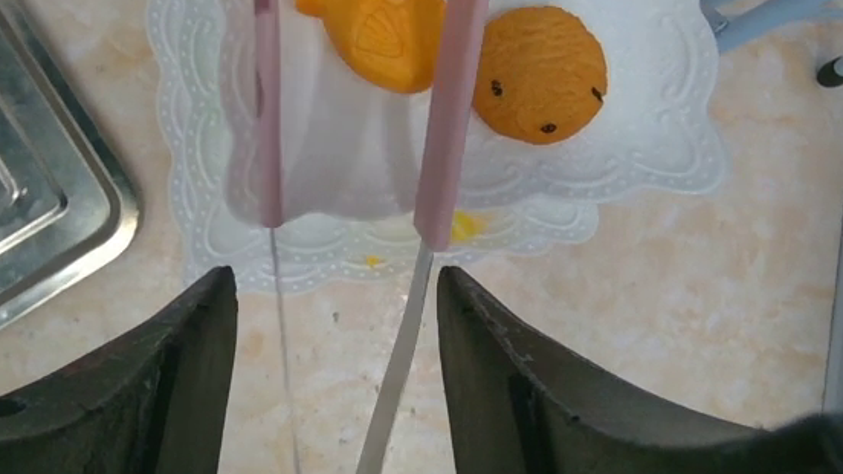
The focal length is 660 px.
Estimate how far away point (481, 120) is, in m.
0.192
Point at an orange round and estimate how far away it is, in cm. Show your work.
Position in the image: (539, 72)
Endpoints: (531, 142), (555, 6)
Size in pixels = sqrt((555 - 531)**2 + (142 - 6)**2) = 138 px
Real size ~ 3.9 cm
Depth = focal length * real size / size in pixels = 660 * 3.9 / 138 = 18.7 cm
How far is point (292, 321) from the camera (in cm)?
43.9
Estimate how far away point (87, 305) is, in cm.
42.0
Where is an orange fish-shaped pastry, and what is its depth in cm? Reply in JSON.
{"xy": [381, 2], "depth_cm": 17.8}
